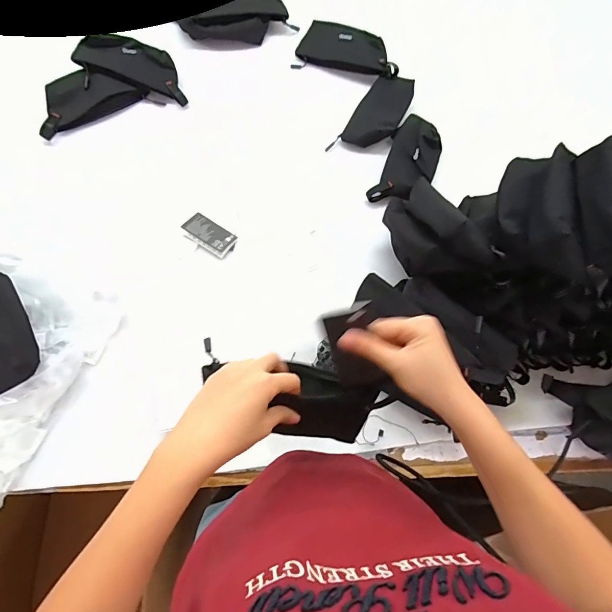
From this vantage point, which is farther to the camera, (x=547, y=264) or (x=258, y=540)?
(x=547, y=264)

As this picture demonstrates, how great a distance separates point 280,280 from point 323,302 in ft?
0.288

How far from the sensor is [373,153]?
73.6cm

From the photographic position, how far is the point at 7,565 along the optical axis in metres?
1.010

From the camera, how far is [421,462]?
23.15 inches

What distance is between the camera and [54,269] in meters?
0.616

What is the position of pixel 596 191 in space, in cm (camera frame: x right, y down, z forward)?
(33.9, -13.4, 43.6)

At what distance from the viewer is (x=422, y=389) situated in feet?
1.128

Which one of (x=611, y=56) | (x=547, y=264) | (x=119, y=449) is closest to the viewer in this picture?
(x=547, y=264)

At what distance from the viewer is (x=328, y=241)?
0.683 meters

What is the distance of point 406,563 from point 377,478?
14.8cm

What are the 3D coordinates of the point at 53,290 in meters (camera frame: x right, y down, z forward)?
(-0.410, -0.025, 0.607)

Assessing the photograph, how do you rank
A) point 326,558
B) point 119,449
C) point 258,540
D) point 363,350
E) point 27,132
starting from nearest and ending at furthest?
1. point 326,558
2. point 258,540
3. point 363,350
4. point 119,449
5. point 27,132

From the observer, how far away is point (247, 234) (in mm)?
677

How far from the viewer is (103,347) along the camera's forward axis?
0.600 m

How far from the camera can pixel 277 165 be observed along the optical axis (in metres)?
0.734

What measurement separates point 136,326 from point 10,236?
0.869ft

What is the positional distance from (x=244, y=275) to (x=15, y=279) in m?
0.361

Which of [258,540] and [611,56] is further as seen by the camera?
[611,56]

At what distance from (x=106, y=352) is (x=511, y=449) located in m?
0.574

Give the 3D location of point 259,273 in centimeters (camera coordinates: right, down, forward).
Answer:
(-8.4, -5.9, 67.3)

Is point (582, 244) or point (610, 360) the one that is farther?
point (610, 360)

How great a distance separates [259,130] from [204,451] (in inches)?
25.86
